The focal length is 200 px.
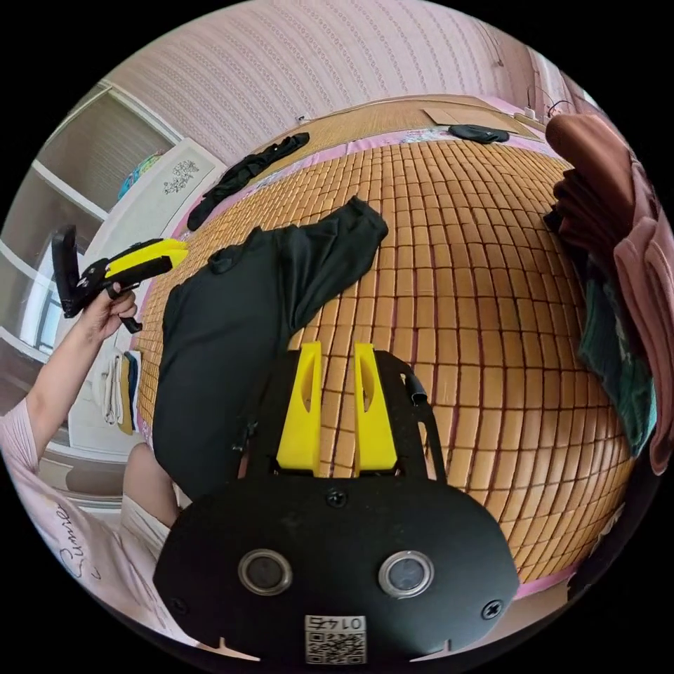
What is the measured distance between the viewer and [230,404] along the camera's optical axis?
28.1 centimetres

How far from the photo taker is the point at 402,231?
25.0 centimetres

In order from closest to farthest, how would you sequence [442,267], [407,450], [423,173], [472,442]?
1. [407,450]
2. [472,442]
3. [442,267]
4. [423,173]

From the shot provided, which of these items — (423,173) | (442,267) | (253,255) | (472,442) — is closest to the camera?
(472,442)

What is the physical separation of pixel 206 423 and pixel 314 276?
31.5 cm

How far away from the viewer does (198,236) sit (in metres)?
0.667

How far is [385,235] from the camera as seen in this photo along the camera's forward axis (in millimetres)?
260

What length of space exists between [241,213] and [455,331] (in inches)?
27.54

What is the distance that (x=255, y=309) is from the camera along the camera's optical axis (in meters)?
0.322

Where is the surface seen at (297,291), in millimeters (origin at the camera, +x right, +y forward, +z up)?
(-61, 286, 78)

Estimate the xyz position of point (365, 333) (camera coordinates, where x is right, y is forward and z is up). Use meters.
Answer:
(0.032, 0.227, 0.011)

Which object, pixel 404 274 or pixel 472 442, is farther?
pixel 404 274

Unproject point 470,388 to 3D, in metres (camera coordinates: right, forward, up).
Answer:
(0.130, 0.165, -0.045)

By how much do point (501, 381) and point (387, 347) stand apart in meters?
0.127

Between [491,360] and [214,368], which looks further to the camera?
[214,368]

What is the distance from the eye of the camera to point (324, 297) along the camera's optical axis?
0.867 feet

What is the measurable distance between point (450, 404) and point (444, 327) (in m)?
0.081

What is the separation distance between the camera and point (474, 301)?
0.186 m

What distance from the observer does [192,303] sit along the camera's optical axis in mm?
431

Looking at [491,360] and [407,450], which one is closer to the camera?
[407,450]

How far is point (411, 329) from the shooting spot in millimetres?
207

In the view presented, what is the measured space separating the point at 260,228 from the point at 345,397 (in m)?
0.411

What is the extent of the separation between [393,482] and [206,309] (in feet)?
1.595
